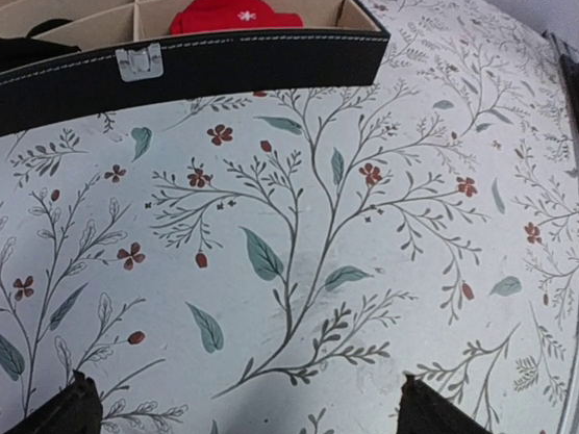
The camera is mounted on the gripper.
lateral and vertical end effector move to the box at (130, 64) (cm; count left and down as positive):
(6.9, -9.3)
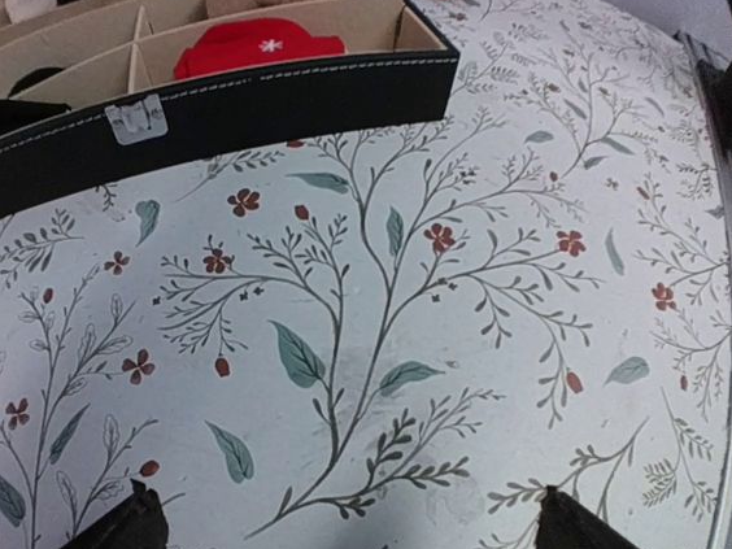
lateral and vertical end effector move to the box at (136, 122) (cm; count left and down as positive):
(9.9, -8.4)
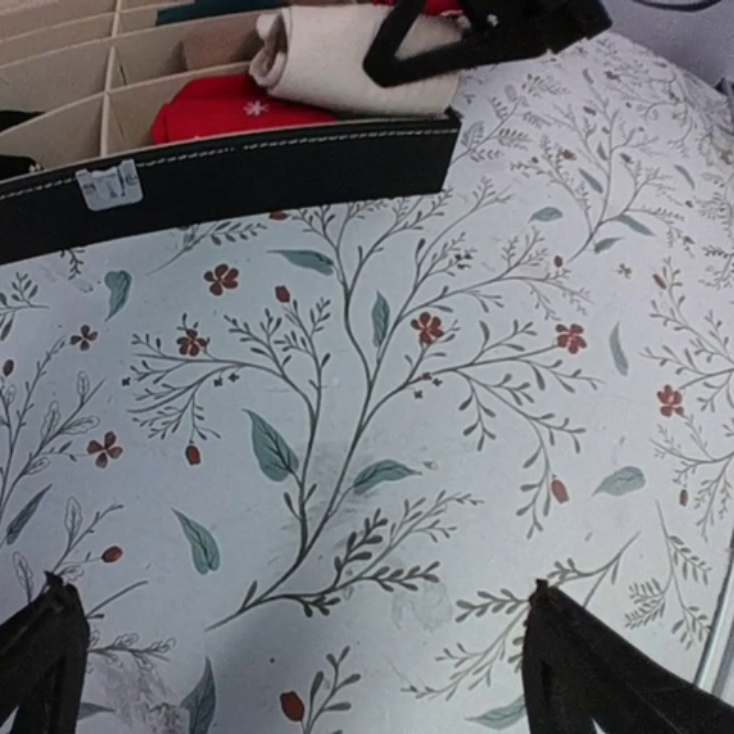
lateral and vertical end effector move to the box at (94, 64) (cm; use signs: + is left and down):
(12.7, -13.5)
